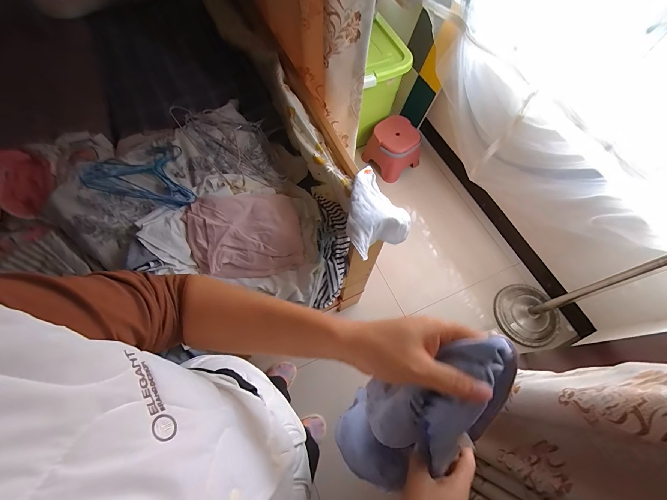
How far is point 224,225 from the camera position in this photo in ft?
2.632

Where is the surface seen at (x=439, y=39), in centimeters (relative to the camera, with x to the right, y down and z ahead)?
(48.3, -96.2, 136.7)

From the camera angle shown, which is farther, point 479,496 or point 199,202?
point 479,496

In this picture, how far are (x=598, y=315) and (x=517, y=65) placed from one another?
40.10 inches

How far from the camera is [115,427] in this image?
6.75 inches

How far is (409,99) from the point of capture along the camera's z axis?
5.528ft

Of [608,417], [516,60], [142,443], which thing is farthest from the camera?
[516,60]

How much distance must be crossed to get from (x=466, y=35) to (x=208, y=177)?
1.168 meters

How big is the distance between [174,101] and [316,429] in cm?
133.8

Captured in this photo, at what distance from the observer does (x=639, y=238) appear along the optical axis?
939mm

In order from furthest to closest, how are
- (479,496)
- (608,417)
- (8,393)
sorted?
(479,496) > (608,417) > (8,393)

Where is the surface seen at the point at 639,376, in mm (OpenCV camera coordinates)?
(435, 181, 425)

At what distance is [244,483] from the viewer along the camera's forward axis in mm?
213

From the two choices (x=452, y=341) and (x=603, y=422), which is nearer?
(x=452, y=341)

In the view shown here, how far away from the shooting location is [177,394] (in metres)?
0.216

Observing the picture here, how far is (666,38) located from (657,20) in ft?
0.204

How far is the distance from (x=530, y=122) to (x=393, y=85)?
0.691 metres

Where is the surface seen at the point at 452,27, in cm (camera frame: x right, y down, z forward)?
(50.0, -93.4, 125.1)

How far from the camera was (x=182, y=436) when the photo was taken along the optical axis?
0.645 feet

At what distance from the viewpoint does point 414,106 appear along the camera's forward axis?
1.710m

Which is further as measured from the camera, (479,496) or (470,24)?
(470,24)

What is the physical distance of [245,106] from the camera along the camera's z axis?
111.0 cm

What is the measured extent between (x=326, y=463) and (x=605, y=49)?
5.365 feet
